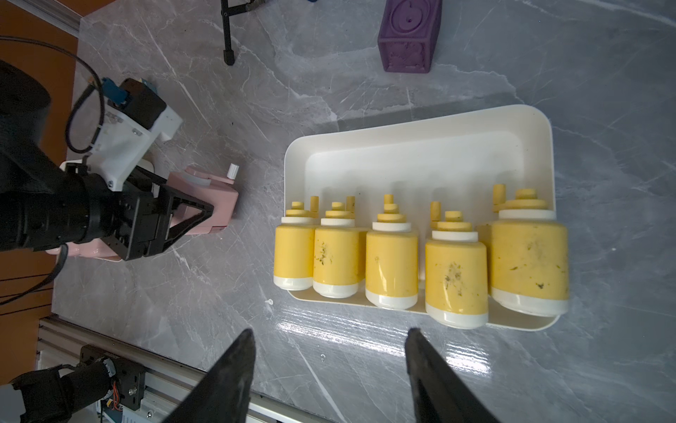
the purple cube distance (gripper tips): 28.7 cm
